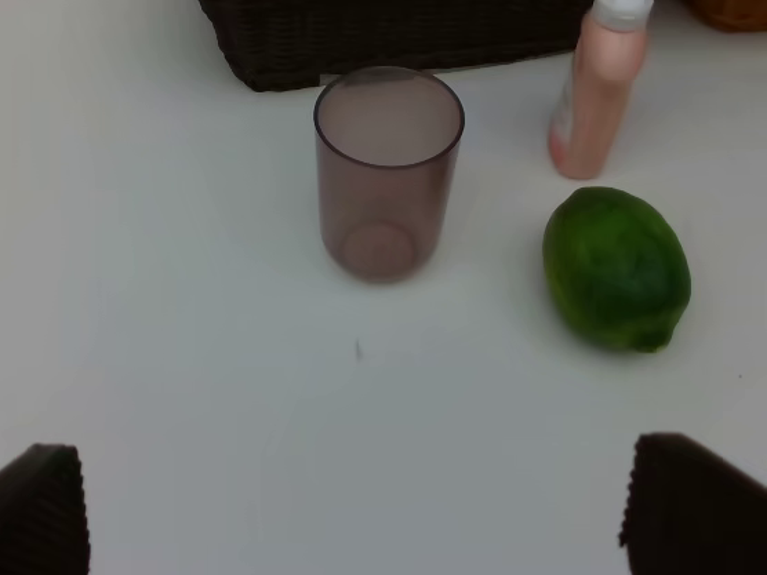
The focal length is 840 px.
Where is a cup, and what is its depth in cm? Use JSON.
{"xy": [386, 173], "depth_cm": 39.0}
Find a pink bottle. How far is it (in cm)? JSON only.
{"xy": [603, 79], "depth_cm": 44.9}
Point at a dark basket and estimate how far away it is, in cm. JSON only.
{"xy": [410, 24], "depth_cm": 52.5}
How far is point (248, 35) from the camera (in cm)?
51.9
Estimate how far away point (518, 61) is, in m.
0.58
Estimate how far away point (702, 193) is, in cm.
50.7
